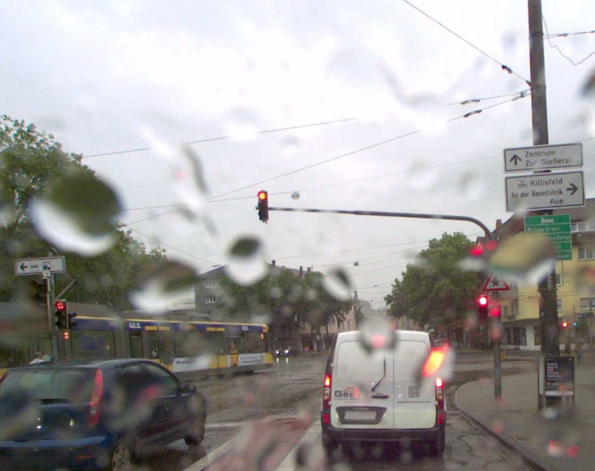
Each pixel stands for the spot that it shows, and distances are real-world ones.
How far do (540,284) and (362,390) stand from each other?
6.48 metres

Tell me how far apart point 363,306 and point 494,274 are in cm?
872

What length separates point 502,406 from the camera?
1121cm

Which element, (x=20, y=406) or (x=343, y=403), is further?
(x=343, y=403)

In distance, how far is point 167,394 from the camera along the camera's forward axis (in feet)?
23.6

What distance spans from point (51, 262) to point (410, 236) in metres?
10.6

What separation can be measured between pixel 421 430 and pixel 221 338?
22650mm

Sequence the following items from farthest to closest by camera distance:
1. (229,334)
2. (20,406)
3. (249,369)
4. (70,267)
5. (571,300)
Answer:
(229,334), (249,369), (70,267), (571,300), (20,406)

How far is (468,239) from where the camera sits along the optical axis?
11.8 metres

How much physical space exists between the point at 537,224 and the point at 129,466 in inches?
370

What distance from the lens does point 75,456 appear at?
5.58 meters

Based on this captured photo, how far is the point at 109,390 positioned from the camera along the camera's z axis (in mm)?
5980

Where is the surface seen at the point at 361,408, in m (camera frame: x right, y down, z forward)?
(0.85, 2.27, 6.60)

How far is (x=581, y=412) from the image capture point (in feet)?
33.1

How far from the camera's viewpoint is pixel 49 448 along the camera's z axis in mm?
5605

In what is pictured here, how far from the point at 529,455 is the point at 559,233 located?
254 inches

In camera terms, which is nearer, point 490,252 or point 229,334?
point 490,252

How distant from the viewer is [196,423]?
815 centimetres

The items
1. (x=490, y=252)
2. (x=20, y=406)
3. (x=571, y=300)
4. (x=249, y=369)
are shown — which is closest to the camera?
(x=20, y=406)

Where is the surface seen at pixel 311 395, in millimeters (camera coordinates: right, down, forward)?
(185, 2114, 6772)

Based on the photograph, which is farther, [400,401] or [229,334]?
[229,334]

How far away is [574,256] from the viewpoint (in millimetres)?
10797

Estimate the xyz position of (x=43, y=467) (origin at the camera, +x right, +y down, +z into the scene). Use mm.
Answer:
(-2656, 2414, 5540)
